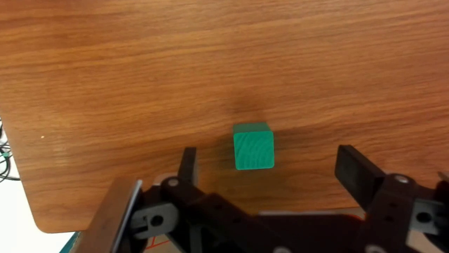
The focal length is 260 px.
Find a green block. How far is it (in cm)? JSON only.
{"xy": [253, 134], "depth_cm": 19.3}
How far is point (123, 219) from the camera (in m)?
0.090
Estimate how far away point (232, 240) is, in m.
0.077
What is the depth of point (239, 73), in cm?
21.2
